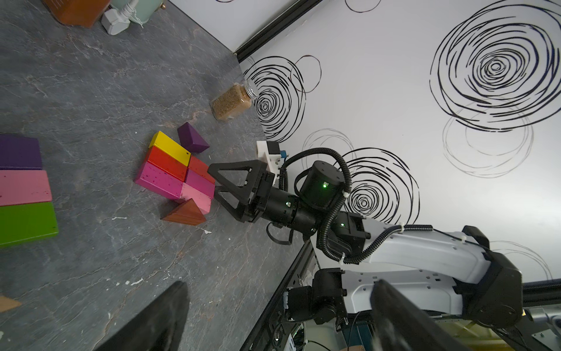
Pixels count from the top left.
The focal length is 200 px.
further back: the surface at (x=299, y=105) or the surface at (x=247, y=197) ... surface at (x=299, y=105)
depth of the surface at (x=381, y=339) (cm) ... 8.5
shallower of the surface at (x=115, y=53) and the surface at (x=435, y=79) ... surface at (x=115, y=53)
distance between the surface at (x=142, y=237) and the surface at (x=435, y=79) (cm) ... 80.1
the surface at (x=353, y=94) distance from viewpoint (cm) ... 66.9
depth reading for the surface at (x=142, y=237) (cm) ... 25.1
